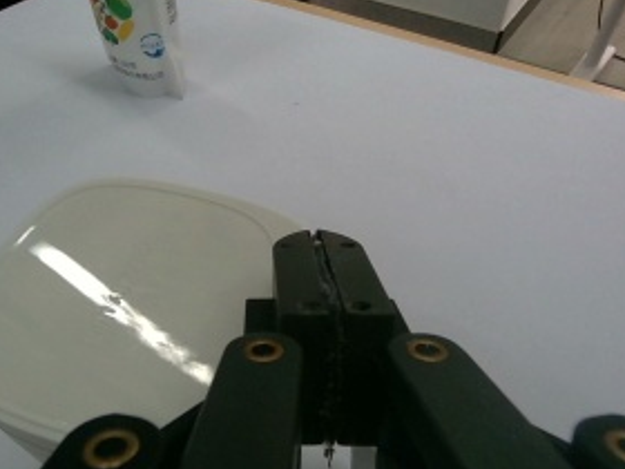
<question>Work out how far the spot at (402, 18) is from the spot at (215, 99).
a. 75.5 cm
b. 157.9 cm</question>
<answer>b. 157.9 cm</answer>
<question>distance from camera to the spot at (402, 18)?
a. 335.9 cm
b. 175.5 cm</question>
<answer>b. 175.5 cm</answer>
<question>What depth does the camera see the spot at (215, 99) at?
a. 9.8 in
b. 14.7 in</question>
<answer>b. 14.7 in</answer>
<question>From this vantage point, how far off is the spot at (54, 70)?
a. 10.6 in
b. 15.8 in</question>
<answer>b. 15.8 in</answer>
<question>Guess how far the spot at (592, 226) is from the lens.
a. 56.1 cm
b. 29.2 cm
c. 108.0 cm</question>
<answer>b. 29.2 cm</answer>
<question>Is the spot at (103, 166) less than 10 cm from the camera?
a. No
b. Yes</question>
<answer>a. No</answer>
